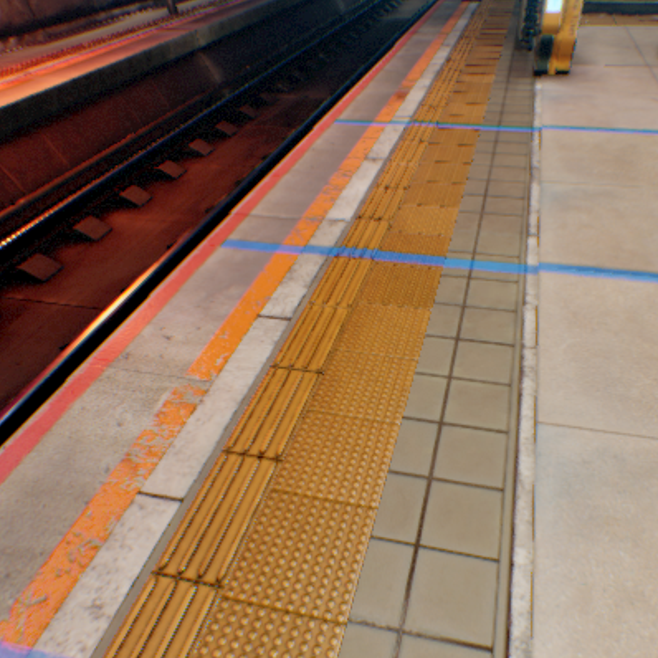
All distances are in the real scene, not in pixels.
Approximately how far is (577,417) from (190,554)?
6.15ft

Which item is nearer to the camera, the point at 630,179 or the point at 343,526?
the point at 343,526

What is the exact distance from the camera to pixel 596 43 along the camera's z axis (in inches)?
358

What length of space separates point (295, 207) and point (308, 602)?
351cm

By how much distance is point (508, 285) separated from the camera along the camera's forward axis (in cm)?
350

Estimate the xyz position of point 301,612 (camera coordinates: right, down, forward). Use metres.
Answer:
(-0.10, 1.05, 1.90)

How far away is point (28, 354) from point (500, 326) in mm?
4556

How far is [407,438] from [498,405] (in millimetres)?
523

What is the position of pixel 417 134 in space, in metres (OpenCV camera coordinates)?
(1.01, -2.13, 6.00)

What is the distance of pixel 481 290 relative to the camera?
3.48m

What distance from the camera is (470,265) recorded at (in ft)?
12.3

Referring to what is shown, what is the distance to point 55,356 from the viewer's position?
5.40 metres

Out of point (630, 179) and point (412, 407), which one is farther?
point (630, 179)

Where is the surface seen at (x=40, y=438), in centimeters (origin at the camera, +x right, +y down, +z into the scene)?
(-143, 56, 279)

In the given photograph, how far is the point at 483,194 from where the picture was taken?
4.67 meters

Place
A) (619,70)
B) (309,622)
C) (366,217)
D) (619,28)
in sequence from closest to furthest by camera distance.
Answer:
1. (309,622)
2. (366,217)
3. (619,70)
4. (619,28)

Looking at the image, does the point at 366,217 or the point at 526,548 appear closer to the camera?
the point at 526,548

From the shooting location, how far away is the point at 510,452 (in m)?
2.38

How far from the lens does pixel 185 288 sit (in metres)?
3.83

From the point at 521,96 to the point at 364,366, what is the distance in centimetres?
564

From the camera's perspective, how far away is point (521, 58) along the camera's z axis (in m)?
8.62

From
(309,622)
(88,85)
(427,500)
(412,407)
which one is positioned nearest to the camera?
(309,622)

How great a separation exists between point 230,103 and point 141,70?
1.62 metres
